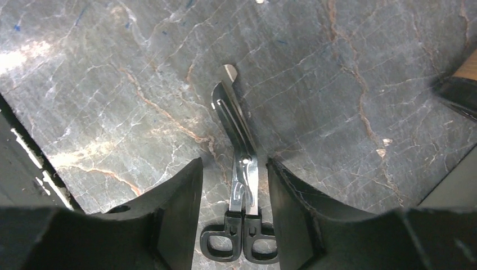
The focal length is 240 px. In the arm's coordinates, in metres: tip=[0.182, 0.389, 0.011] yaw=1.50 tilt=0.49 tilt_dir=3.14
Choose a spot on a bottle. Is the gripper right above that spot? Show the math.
Bottle: at (456, 93)
Where the gripper would land: (234, 161)
Offset right in the image ≈ 0.099 m
Offset up in the image ≈ 0.049 m
Image right, in the arm's axes = (cos(yaw), sin(yaw)) = (cos(1.50), sin(1.50)) = (0.071, 0.997)
Image up, in the arm's axes = (-sin(yaw), cos(yaw)) = (-0.997, 0.071)
Move = offset right × image right + offset up × image up = 0.099 × (0.071, 0.997) + 0.049 × (-0.997, 0.071) = (-0.042, 0.102) m
Target = tip + move = (0.182, 0.389) + (-0.042, 0.102) = (0.140, 0.491) m
Distance to move = √((-0.042)² + 0.102²) = 0.110 m
Lined up (within 0.02 m)? 0.110 ≥ 0.02, so no
